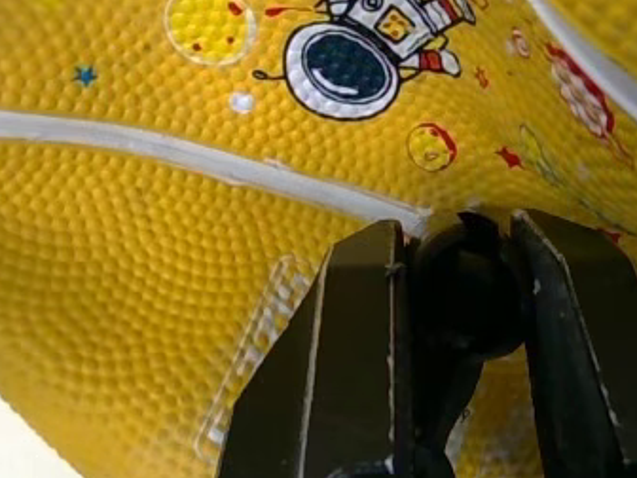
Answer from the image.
<question>Is the point at (x=533, y=88) further back in the scene than the point at (x=171, y=184)? Answer yes or no.</question>
<answer>No</answer>
<question>For the point at (x=6, y=329) and the point at (x=632, y=120), which is farther from the camera?</question>
<answer>The point at (x=6, y=329)</answer>
<question>Camera-to-point at (x=88, y=27) range? A rough figure will do.</question>
<answer>4 inches</answer>
<question>Tell me how far into the scene the point at (x=338, y=220) sits, measured from the camera. A rough figure will do.</question>
<answer>4 inches</answer>
